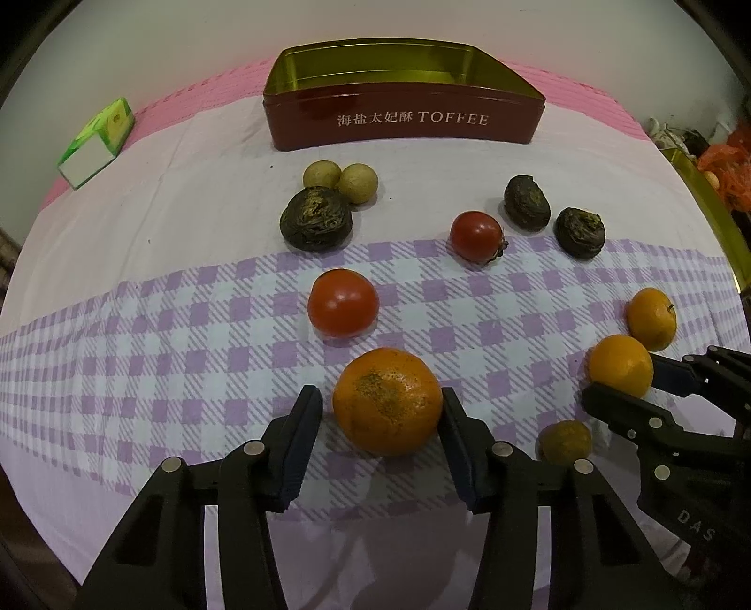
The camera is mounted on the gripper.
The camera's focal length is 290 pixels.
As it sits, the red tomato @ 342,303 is 2.5cm tall.
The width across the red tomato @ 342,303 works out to 3.0cm.
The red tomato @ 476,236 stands 2.4cm high.
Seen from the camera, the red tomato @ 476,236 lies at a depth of 13.6cm.
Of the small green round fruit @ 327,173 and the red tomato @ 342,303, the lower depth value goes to the red tomato.
